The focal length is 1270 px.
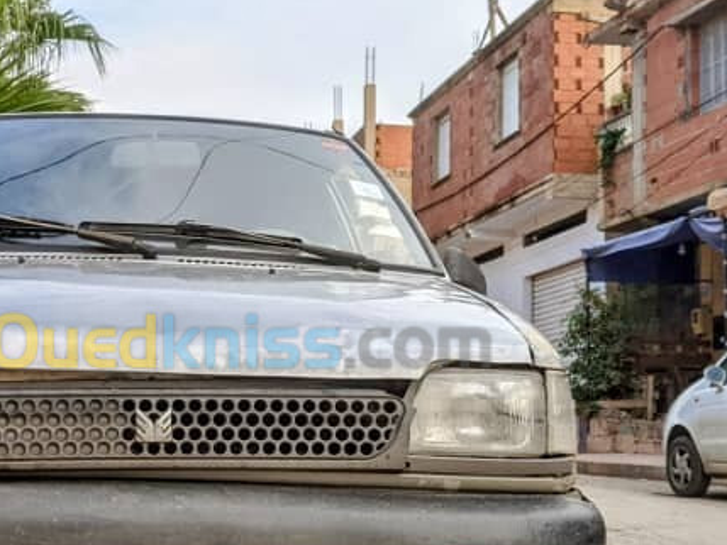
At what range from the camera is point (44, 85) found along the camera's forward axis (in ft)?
30.2

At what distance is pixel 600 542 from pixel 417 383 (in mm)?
456

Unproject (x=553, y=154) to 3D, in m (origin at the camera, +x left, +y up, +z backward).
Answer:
(-3.18, 1.98, -21.99)

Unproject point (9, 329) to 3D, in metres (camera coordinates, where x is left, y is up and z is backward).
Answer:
(0.66, -0.10, -2.31)

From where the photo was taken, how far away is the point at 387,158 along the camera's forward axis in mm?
45204

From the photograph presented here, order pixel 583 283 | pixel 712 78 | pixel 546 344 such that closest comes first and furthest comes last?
pixel 546 344
pixel 712 78
pixel 583 283

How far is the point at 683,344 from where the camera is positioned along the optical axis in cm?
1755

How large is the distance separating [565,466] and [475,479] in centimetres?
19

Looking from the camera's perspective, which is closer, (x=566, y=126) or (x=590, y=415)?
(x=590, y=415)

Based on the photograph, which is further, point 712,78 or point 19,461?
point 712,78

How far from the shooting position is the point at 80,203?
3298 millimetres

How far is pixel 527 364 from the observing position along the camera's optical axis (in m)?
2.54

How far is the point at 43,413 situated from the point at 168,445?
0.24 meters

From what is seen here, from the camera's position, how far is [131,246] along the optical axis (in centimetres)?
293

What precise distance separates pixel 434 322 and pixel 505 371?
17 cm

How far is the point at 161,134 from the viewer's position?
3.67 m

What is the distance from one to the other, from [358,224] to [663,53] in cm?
1643

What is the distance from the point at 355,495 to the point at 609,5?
19.0 meters

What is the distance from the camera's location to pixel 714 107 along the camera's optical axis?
58.3 ft

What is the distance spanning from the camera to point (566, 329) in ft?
67.5

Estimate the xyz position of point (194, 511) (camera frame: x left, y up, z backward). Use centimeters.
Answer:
(30, -42, -220)

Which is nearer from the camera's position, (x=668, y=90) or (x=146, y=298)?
(x=146, y=298)

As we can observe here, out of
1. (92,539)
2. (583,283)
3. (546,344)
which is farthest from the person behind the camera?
(583,283)
